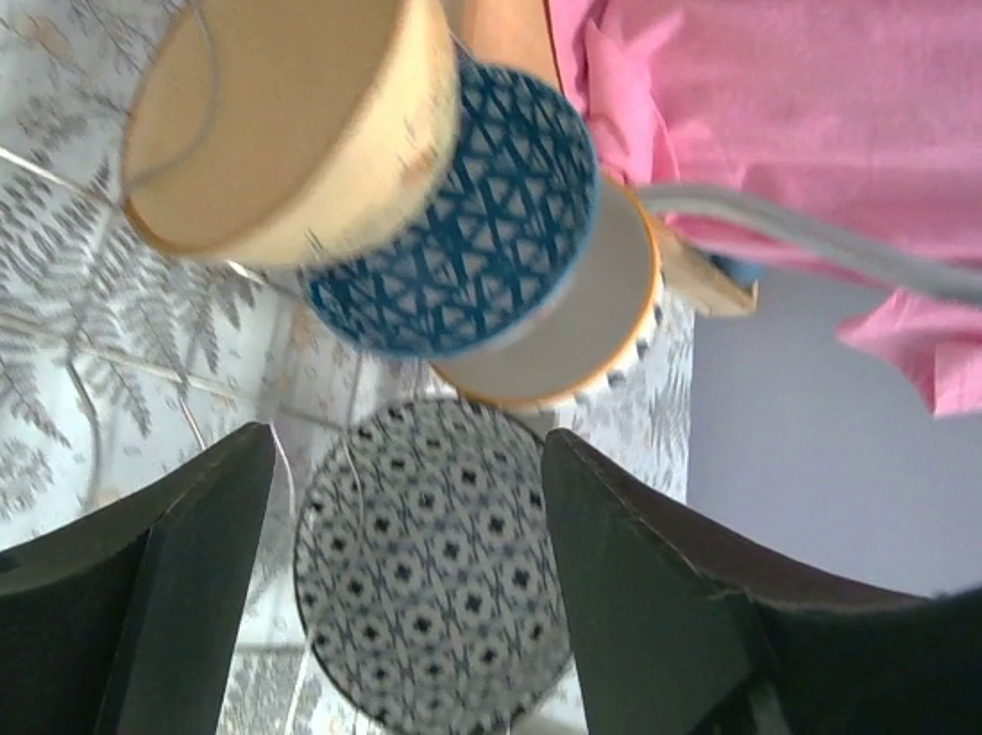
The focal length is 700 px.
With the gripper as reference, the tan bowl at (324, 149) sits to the left.
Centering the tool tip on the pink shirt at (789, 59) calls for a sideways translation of 25.7 cm right.
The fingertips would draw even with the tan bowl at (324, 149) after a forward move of 4.6 cm.
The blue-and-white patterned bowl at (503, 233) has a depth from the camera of 24.2 cm.
